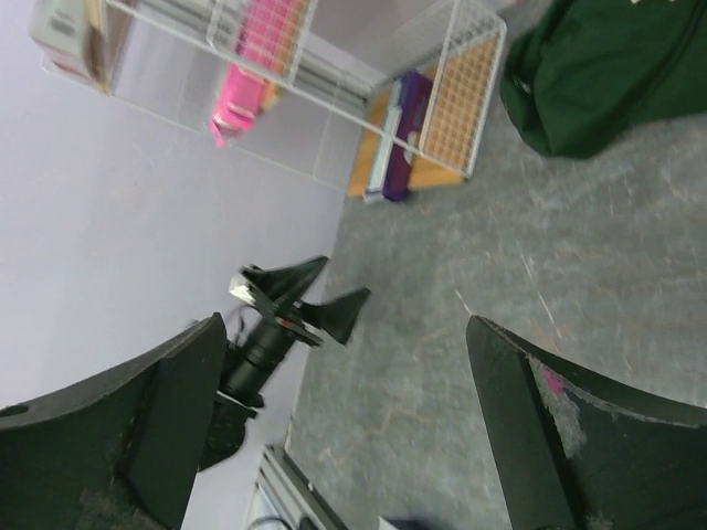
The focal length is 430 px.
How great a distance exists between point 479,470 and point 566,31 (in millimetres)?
400

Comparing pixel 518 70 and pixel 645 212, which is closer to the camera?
pixel 645 212

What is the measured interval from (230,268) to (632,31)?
66.5 centimetres

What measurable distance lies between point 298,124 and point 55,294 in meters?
0.509

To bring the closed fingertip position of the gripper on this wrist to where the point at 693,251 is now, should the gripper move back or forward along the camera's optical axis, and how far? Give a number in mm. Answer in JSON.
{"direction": "forward", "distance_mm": 156}

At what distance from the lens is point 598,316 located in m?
0.352

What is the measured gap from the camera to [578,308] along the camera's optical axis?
0.368m

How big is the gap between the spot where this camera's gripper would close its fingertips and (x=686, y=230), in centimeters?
29.9

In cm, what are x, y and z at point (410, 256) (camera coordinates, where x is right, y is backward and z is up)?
(8.1, -59.5, 1.3)

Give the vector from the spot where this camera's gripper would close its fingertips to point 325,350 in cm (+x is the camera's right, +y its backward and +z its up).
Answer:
(-4.3, -59.0, -12.4)

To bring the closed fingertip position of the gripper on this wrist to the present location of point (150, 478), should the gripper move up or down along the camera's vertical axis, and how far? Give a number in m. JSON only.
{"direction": "down", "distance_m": 0.025}

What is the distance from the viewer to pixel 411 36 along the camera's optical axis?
0.659 meters

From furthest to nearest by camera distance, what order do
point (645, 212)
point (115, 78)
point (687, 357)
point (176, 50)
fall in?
point (176, 50), point (115, 78), point (645, 212), point (687, 357)

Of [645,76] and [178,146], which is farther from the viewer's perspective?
[178,146]

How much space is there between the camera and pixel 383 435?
0.550m

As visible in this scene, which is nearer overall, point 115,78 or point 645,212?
point 645,212

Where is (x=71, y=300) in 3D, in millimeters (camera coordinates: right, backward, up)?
(-447, -682, -56)

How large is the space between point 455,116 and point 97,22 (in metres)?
0.402

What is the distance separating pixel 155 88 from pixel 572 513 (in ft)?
2.658

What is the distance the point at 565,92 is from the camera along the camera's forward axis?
0.359 m

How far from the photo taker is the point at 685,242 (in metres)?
0.310

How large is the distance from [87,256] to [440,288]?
1.835 ft

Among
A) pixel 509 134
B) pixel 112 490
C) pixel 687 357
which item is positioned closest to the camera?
pixel 112 490

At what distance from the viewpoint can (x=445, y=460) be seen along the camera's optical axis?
0.453 m

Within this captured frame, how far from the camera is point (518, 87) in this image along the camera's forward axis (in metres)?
0.429

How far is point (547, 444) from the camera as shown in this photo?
91 mm

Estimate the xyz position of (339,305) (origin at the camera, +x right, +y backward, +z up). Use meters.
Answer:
(-0.016, -0.575, -0.052)
